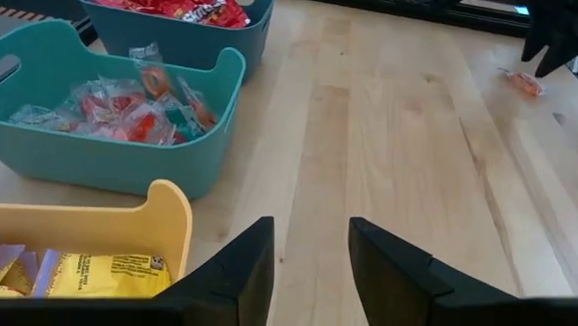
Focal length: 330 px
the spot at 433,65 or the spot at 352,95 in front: the spot at 352,95
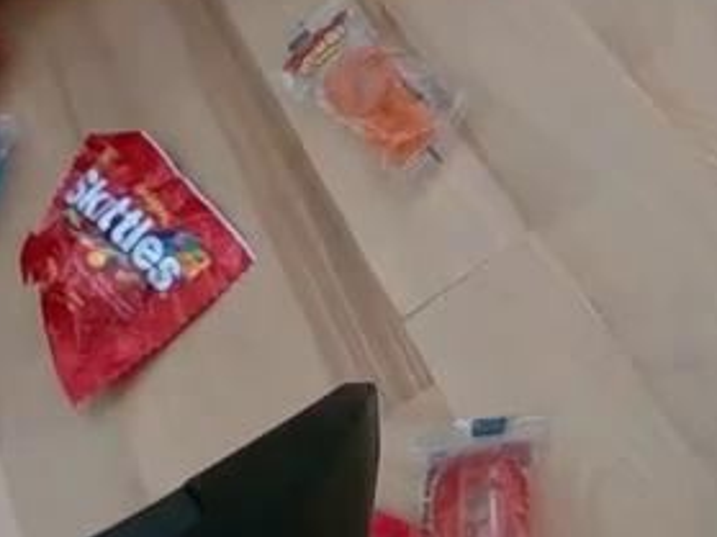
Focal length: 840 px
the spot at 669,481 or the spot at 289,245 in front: the spot at 669,481
